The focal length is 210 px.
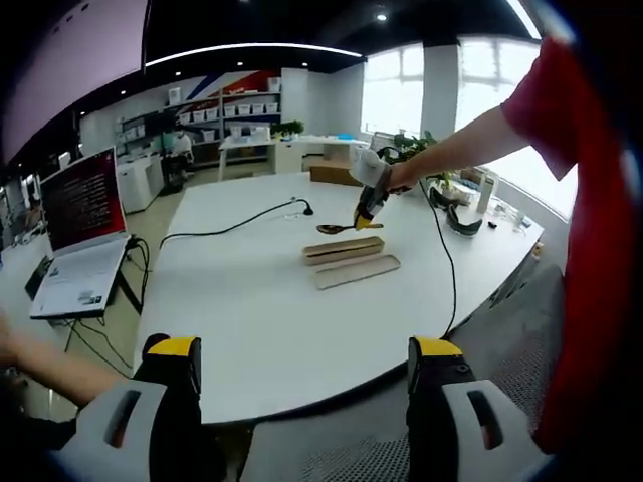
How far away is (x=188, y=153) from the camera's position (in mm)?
3907

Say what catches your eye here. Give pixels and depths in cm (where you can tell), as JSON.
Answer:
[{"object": "lid", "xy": [357, 271], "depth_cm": 51.8}, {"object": "spoon", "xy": [338, 229]}, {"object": "table", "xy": [241, 301], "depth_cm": 42.4}, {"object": "black cable", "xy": [236, 225]}, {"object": "case", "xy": [345, 248], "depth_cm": 59.1}, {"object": "laptop", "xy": [80, 236]}]

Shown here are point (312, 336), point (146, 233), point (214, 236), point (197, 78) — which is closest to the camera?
point (312, 336)

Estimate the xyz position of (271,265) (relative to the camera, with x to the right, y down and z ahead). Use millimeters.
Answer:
(-107, 57, 529)

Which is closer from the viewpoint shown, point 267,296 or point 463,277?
point 267,296

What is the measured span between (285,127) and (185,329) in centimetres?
373.5

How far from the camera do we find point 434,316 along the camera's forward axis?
0.392m

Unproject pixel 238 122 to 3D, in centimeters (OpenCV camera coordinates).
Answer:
(-205.6, -330.2, 487.5)

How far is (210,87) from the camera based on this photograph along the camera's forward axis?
440.6 centimetres

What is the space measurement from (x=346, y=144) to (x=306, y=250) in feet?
11.098

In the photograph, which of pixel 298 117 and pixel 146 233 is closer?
pixel 146 233

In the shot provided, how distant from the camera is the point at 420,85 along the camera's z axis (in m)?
2.451

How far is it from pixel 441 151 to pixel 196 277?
63.6 centimetres

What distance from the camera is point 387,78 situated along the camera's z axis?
3.112 metres

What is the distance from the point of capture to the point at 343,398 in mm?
275

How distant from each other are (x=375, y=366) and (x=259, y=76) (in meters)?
6.866

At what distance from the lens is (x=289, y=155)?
306.4 cm

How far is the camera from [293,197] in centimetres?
92.4
